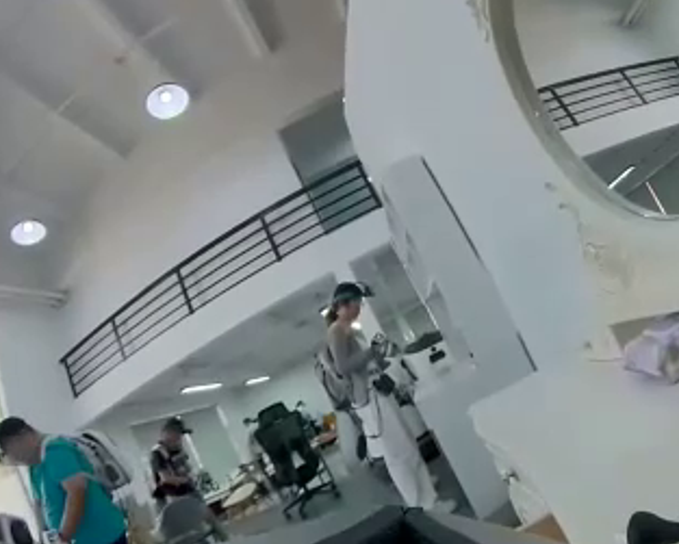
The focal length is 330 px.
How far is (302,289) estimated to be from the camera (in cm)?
426.0

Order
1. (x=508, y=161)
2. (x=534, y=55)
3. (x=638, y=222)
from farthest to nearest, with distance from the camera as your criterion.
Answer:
(x=508, y=161) → (x=534, y=55) → (x=638, y=222)

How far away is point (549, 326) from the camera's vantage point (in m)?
1.017

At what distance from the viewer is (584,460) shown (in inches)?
10.01

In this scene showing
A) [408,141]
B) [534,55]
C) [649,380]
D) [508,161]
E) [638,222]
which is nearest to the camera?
[649,380]

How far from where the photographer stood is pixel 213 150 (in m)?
4.968

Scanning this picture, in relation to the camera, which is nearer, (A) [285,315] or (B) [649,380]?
(B) [649,380]

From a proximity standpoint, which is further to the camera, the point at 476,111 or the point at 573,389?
the point at 476,111

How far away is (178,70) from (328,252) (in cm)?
359.2

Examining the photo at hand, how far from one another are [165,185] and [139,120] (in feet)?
3.664

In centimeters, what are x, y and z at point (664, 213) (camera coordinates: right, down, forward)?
(52.3, -12.9, 38.9)

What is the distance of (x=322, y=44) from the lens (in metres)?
4.965

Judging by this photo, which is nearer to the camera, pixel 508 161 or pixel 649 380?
pixel 649 380

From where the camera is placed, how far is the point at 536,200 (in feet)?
2.589

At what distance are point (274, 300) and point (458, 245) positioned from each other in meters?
3.127

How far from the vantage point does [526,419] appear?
1.551 ft

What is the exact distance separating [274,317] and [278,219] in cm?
132.6

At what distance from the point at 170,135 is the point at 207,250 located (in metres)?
2.118

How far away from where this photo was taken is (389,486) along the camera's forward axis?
2.430m

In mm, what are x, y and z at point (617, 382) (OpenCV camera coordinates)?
(439, 160, 382)

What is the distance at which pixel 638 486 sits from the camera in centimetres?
16.4

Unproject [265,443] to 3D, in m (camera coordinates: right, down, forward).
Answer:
(-0.760, 1.598, 2.876)

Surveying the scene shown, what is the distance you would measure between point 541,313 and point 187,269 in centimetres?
474.7
